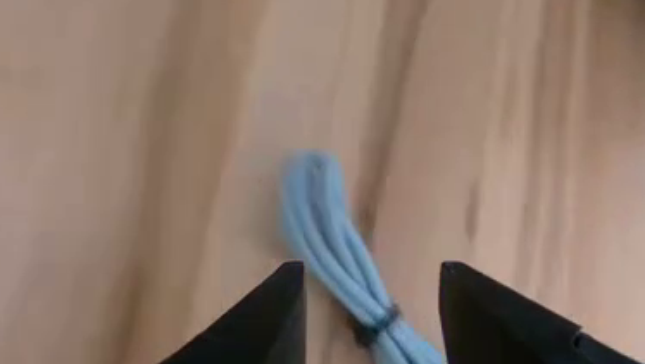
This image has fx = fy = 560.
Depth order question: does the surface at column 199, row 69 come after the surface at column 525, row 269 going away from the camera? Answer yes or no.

no

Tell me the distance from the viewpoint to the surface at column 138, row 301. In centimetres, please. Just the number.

15.5

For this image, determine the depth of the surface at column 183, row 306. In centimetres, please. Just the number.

15.9

